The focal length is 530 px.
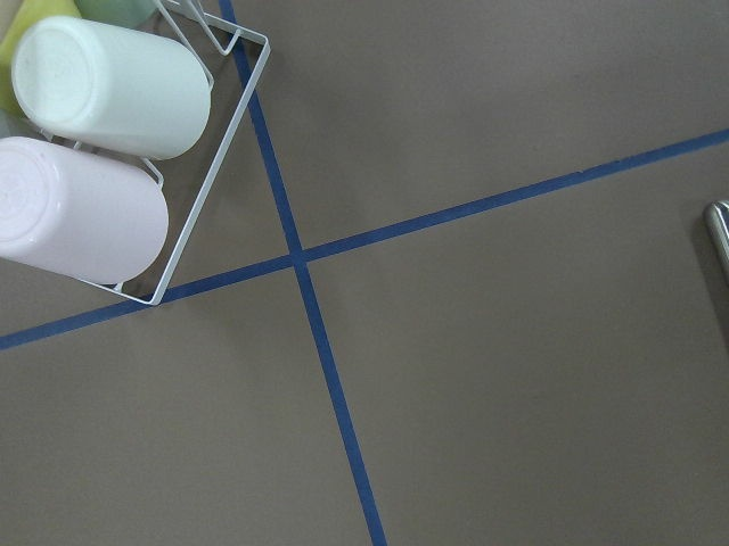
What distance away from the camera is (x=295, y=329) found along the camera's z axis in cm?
39.9

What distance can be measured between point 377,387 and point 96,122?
25.2 cm

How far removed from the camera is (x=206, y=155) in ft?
1.356

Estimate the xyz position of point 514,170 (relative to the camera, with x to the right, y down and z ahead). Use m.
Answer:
(0.118, -0.084, 0.419)

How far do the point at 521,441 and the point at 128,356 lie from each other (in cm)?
29.8

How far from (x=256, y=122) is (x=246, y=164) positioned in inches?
1.39

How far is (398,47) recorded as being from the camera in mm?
429

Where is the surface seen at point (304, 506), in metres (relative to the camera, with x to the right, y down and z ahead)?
(-0.044, 0.167, 0.383)

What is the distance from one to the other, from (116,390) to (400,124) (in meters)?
0.296

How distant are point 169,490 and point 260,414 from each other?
84 millimetres

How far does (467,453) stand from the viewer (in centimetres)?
39.1

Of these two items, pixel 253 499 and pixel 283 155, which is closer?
pixel 253 499

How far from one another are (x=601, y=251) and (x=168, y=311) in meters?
0.336

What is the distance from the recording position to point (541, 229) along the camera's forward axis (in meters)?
0.413

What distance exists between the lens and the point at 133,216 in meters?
0.288

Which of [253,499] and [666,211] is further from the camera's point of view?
[666,211]

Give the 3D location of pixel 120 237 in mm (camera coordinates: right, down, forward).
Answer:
(-130, -21, 281)

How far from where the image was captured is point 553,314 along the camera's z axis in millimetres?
406

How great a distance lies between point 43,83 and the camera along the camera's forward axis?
0.256 m

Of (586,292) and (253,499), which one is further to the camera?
(586,292)

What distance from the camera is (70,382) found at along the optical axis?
0.389m
